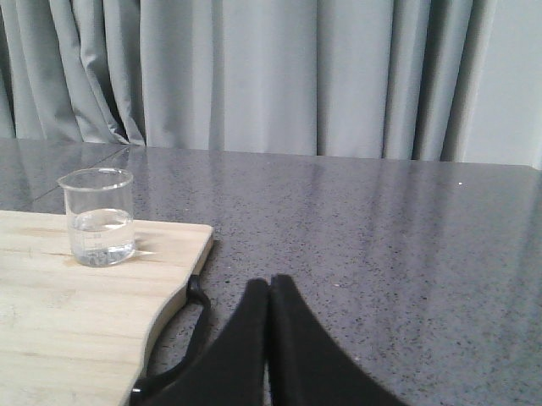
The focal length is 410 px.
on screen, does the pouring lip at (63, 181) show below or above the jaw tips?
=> above
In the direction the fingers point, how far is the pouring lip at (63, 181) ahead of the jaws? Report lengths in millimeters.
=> 181 mm
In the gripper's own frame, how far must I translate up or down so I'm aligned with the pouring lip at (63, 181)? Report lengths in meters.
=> 0.024 m down
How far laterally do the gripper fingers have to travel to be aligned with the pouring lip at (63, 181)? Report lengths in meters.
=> 0.146 m to the left
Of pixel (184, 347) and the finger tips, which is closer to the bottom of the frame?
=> pixel (184, 347)
